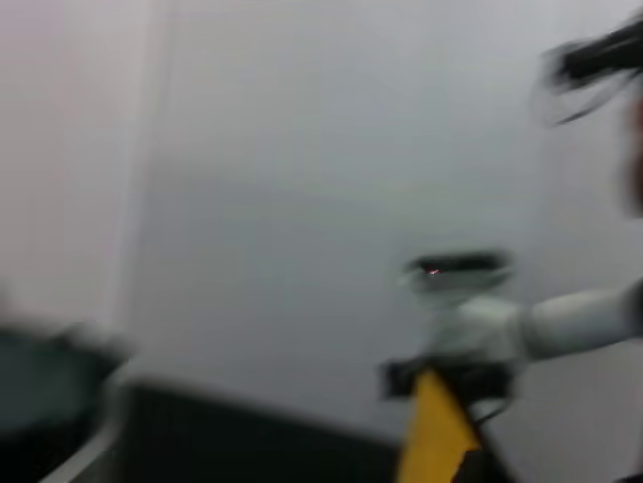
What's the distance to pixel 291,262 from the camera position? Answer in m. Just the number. 0.932
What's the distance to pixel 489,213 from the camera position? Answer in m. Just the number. 0.935
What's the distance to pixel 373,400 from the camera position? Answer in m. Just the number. 0.936
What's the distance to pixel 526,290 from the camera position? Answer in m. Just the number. 0.946
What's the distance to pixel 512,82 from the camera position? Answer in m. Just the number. 0.935
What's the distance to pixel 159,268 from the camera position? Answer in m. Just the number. 0.935
